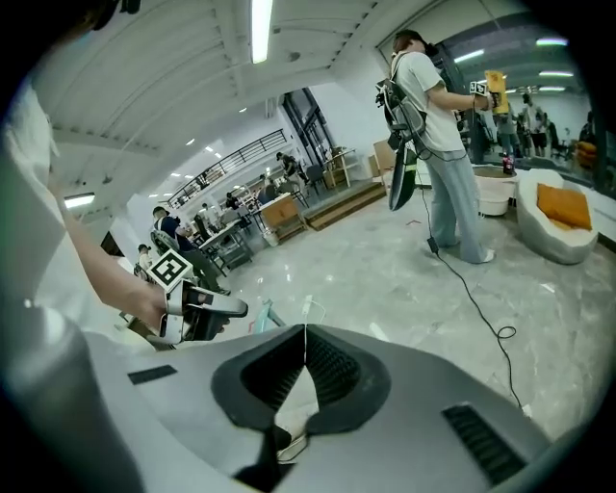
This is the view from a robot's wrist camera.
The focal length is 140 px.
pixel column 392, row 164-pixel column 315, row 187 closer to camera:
pixel column 392, row 164
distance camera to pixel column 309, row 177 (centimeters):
350
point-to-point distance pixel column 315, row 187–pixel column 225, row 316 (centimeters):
393
